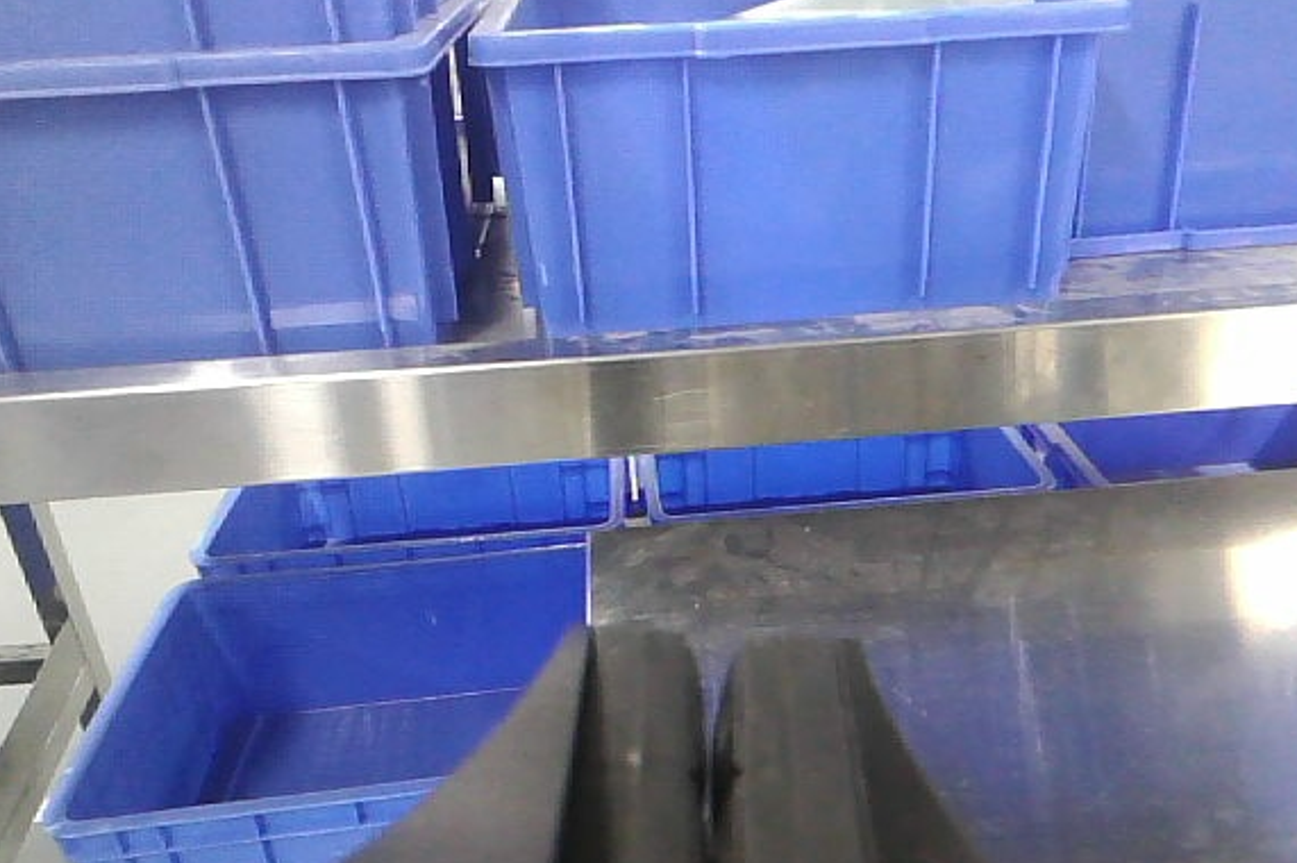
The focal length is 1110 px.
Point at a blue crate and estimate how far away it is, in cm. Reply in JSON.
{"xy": [712, 171], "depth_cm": 61.0}
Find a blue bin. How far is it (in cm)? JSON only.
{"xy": [282, 716], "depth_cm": 116.2}
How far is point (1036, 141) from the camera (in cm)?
62.0
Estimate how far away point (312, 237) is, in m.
0.596
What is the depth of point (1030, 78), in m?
0.603
